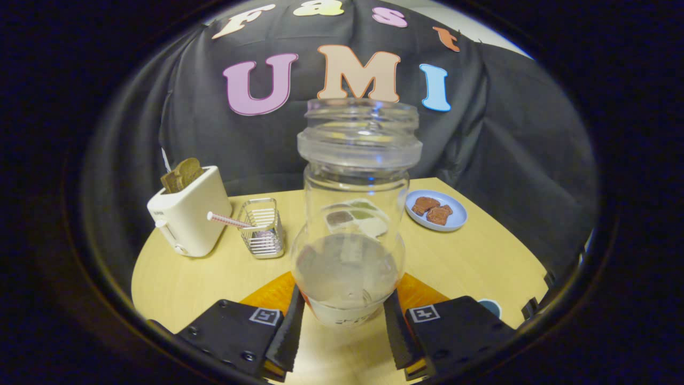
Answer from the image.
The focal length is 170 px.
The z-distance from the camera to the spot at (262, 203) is 36.9 cm.
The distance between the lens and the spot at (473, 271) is 27.5 cm.
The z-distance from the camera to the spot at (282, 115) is 54.4 cm.
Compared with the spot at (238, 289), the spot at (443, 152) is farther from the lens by 56.1 cm.
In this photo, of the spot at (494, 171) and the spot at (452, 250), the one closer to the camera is the spot at (452, 250).
